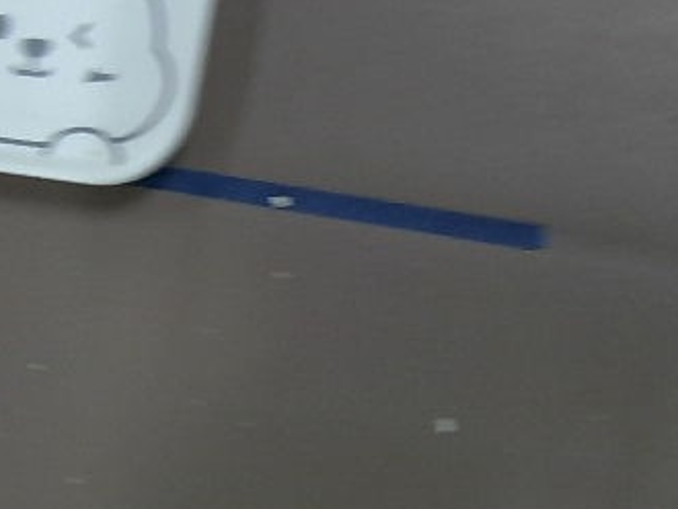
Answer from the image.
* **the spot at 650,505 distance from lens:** 334 mm
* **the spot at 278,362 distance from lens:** 358 mm
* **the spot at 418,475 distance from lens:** 345 mm
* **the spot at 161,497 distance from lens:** 355 mm
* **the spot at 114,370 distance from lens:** 365 mm
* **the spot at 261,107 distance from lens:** 372 mm
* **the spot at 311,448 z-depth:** 351 mm
